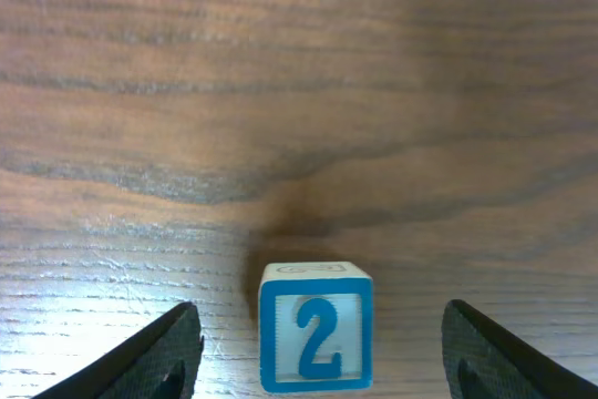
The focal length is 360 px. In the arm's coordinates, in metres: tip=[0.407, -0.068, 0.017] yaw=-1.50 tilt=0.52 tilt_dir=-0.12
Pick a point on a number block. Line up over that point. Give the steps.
Number block: pixel (316, 310)
Spot straight below the gripper: (315, 329)
Offset right in the picture ≈ -0.001 m
Offset up in the picture ≈ 0.005 m
Picture right, in the arm's axes = (cos(yaw), sin(yaw)) = (cos(-1.50), sin(-1.50)) = (0.071, -0.997)
Picture up, in the arm's axes = (-sin(yaw), cos(yaw)) = (0.997, 0.071)
Move = offset right · picture right + offset up · picture up = -0.001 · (0.071, -0.997) + 0.005 · (0.997, 0.071) = (0.005, 0.001) m
New position = tip + move = (0.407, -0.068) + (0.005, 0.001) = (0.412, -0.067) m
Distance to move = √(0.005² + 0.001²) = 0.005 m
Lined up before the move (within 0.02 m)? 0.005 < 0.02, so yes
